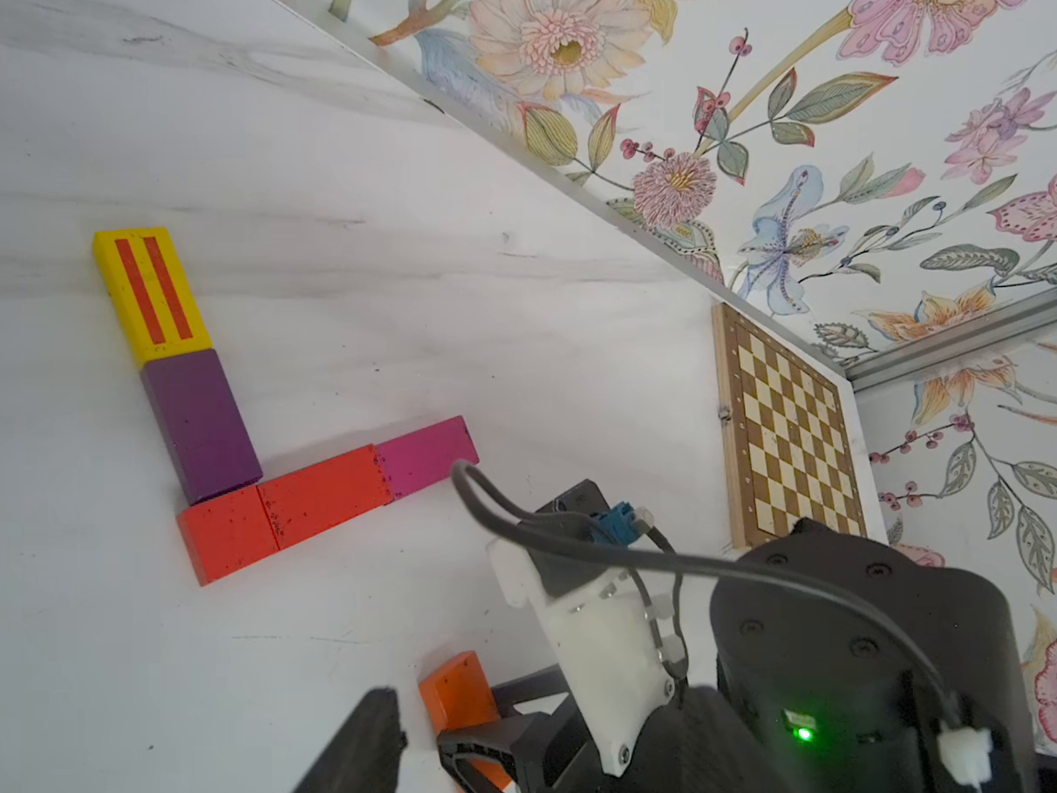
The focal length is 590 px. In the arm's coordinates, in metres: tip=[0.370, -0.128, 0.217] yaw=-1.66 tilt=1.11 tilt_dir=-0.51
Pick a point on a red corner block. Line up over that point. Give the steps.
Red corner block: pixel (228, 536)
Spot straight below the gripper: (216, 722)
Error right in the image ~ -0.015 m, ignoring height (the point only appears right of the landing spot because of the viewpoint)
Error up in the image ~ 0.065 m
Image right, in the arm's axes = (cos(yaw), sin(yaw)) = (cos(-1.66), sin(-1.66)) = (-0.089, -0.996)
Image up, in the arm's axes = (-sin(yaw), cos(yaw)) = (0.996, -0.089)
Move = error right * image right + error up * image up = -0.015 * (-0.089, -0.996) + 0.065 * (0.996, -0.089) = (0.066, 0.009) m
Target = tip + move = (0.370, -0.128) + (0.066, 0.009) = (0.436, -0.119) m
Length of the move = sqrt(0.066**2 + 0.009**2) = 0.067 m
Lined up to begin with (within 0.02 m)? 0.067 >= 0.02, so no
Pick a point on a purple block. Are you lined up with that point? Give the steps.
Purple block: pixel (201, 424)
Spot straight below the gripper: (216, 722)
Error right in the image ~ -0.036 m
Error up in the image ~ 0.106 m
Image right, in the arm's axes = (cos(yaw), sin(yaw)) = (cos(-1.66), sin(-1.66)) = (-0.089, -0.996)
Image up, in the arm's axes = (-sin(yaw), cos(yaw)) = (0.996, -0.089)
Move = error right * image right + error up * image up = -0.036 * (-0.089, -0.996) + 0.106 * (0.996, -0.089) = (0.109, 0.026) m
Target = tip + move = (0.370, -0.128) + (0.109, 0.026) = (0.479, -0.102) m
Length of the move = sqrt(0.109**2 + 0.026**2) = 0.112 m
Lined up (within 0.02 m)? 0.112 >= 0.02, so no
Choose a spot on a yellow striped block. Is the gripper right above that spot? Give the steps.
Yellow striped block: pixel (151, 295)
Spot straight below the gripper: (216, 722)
Error right in the image ~ -0.068 m
Error up in the image ~ 0.155 m
Image right, in the arm's axes = (cos(yaw), sin(yaw)) = (cos(-1.66), sin(-1.66)) = (-0.089, -0.996)
Image up, in the arm's axes = (-sin(yaw), cos(yaw)) = (0.996, -0.089)
Move = error right * image right + error up * image up = -0.068 * (-0.089, -0.996) + 0.155 * (0.996, -0.089) = (0.160, 0.054) m
Target = tip + move = (0.370, -0.128) + (0.160, 0.054) = (0.530, -0.074) m
Length of the move = sqrt(0.160**2 + 0.054**2) = 0.169 m
Lined up (within 0.02 m)? 0.169 >= 0.02, so no
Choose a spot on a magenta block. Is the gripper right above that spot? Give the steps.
Magenta block: pixel (428, 454)
Spot straight below the gripper: (216, 722)
Error right in the image ~ 0.073 m
Error up in the image ~ 0.122 m
Image right, in the arm's axes = (cos(yaw), sin(yaw)) = (cos(-1.66), sin(-1.66)) = (-0.089, -0.996)
Image up, in the arm's axes = (-sin(yaw), cos(yaw)) = (0.996, -0.089)
Move = error right * image right + error up * image up = 0.073 * (-0.089, -0.996) + 0.122 * (0.996, -0.089) = (0.115, -0.084) m
Target = tip + move = (0.370, -0.128) + (0.115, -0.084) = (0.485, -0.212) m
Length of the move = sqrt(0.115**2 + (-0.084)**2) = 0.142 m
Lined up (within 0.02 m)? 0.142 >= 0.02, so no
